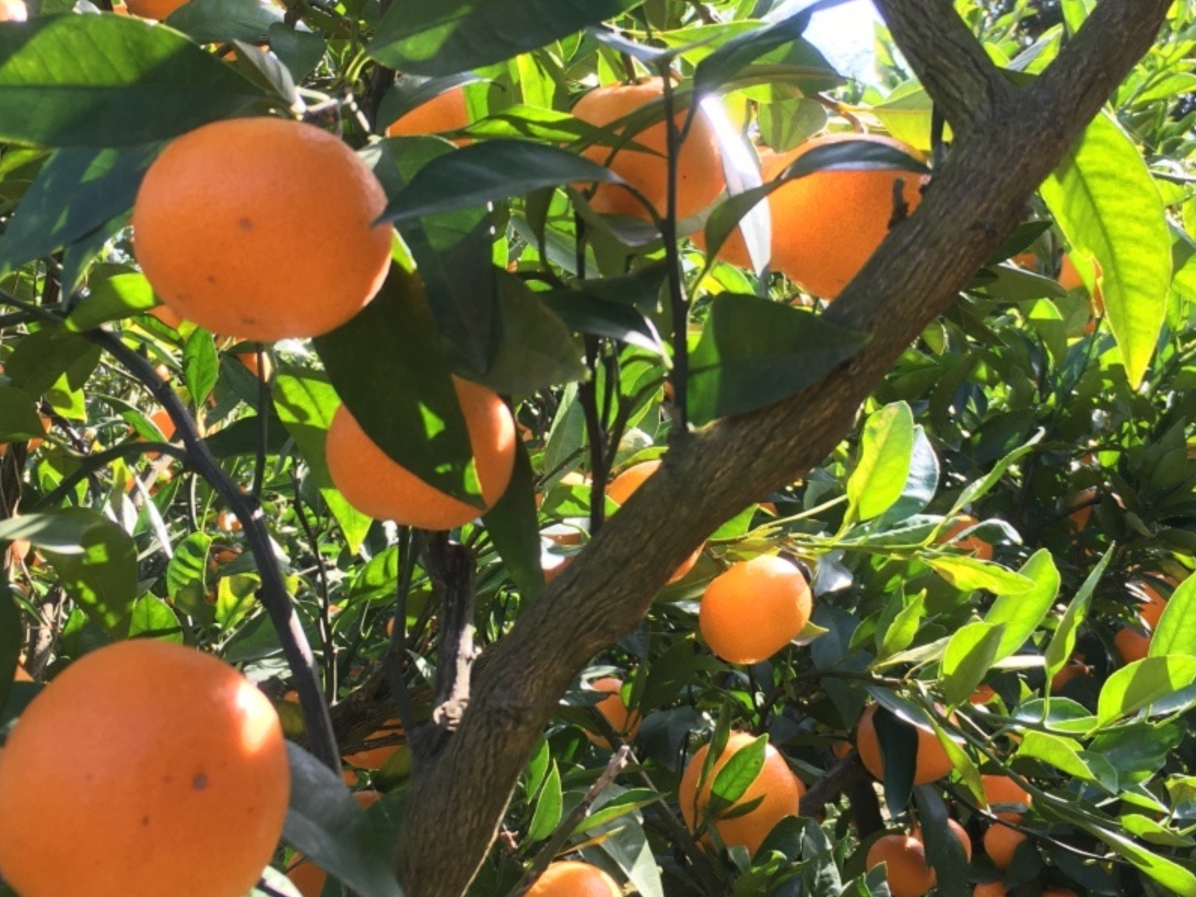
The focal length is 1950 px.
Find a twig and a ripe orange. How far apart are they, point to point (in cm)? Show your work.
Twig: at (250, 535), depth: about 53.1 cm
Ripe orange: at (140, 793), depth: about 42.7 cm
Offset in the image plane: about 4.3 cm
Depth offset = 53.1 - 42.7 = 10.4 cm
Total distance = sqrt(offset in the image plane^2 + depth offset^2) = sqrt(4.3^2 + 10.4^2) = 11.3 cm
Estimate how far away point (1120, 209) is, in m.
0.582
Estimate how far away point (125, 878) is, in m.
0.426
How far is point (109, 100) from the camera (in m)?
0.478
